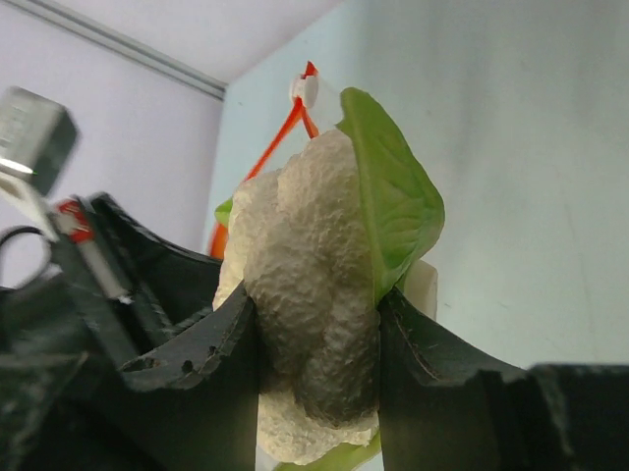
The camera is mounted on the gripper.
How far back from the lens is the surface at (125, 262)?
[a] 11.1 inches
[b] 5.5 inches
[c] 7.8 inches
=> c
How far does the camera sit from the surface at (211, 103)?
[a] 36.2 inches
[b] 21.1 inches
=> a
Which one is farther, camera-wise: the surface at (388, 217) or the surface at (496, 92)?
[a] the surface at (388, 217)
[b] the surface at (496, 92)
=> b
